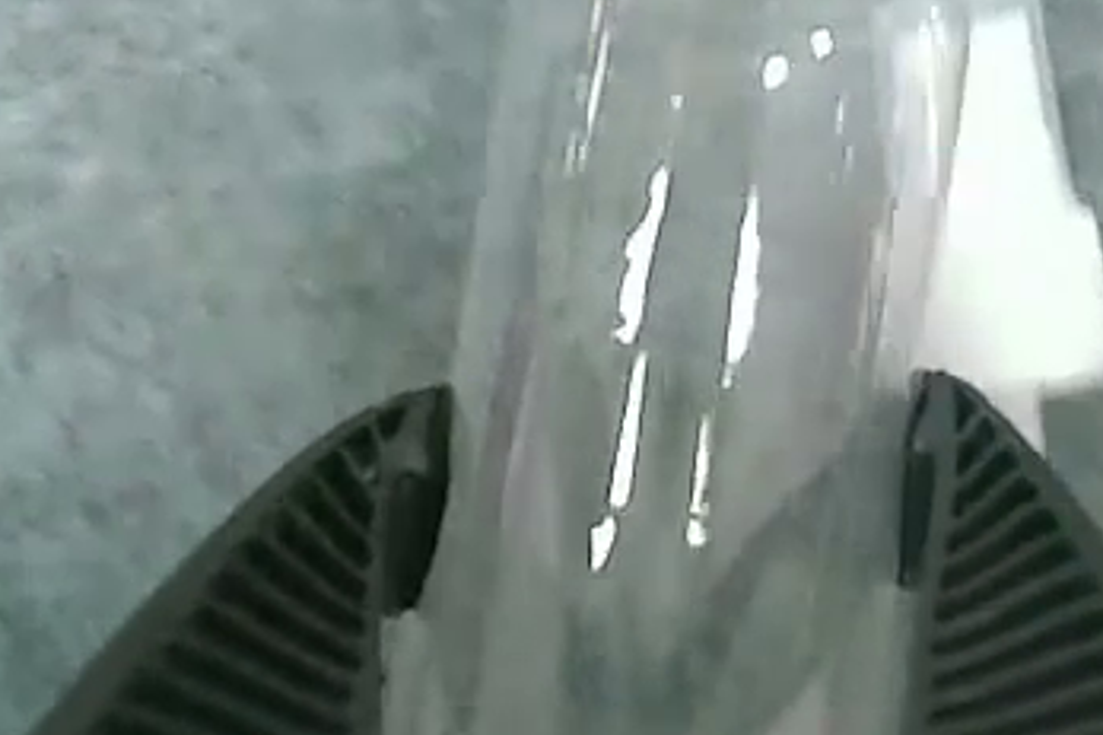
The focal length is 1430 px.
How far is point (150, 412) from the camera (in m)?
0.157
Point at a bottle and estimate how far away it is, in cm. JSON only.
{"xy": [650, 564], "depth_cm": 14.1}
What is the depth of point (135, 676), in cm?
8.9
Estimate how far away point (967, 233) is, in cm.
15.3
